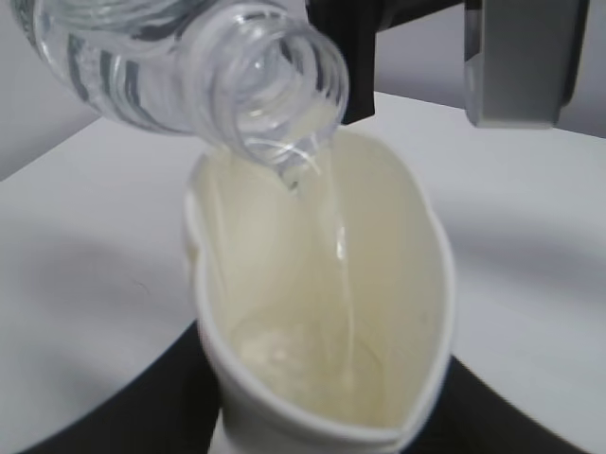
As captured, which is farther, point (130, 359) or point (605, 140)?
point (605, 140)

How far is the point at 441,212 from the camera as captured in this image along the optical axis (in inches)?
17.29

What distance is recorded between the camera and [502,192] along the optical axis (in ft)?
1.53

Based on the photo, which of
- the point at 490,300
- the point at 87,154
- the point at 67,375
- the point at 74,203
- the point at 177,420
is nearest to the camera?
the point at 177,420

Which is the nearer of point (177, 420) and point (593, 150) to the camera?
point (177, 420)

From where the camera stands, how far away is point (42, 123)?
51.0cm

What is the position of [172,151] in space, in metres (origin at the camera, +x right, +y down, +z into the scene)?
(-0.140, -0.064, 0.503)

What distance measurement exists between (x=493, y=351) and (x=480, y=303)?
0.139ft

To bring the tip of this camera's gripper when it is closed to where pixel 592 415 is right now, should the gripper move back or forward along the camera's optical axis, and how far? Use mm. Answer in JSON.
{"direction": "forward", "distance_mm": 167}

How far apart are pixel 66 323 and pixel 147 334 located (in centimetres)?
5.8

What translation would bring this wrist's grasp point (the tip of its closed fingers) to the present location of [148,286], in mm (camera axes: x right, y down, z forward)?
(-120, 25, 236)

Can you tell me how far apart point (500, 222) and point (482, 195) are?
0.04m

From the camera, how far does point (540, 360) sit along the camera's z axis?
1.041 feet

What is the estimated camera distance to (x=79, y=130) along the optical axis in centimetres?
55.8

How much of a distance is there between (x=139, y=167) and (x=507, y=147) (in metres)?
0.41

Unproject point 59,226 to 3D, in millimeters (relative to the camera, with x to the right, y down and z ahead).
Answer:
(-211, 13, 406)

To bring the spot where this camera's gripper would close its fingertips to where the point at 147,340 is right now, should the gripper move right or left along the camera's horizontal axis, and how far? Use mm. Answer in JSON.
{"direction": "left", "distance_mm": 108}

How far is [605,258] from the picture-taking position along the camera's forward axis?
397 mm

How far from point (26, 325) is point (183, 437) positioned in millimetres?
300

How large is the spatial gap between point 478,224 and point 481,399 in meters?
0.37

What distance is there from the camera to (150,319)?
333 mm

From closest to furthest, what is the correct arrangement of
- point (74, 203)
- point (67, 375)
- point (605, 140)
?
1. point (67, 375)
2. point (74, 203)
3. point (605, 140)

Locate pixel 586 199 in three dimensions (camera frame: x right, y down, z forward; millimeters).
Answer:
(279, -12, 463)

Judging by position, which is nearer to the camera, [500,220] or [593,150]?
[500,220]

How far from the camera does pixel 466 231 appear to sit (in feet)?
1.38

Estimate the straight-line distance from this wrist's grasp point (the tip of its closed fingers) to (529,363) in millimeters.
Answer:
255

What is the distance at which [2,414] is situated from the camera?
0.28 meters
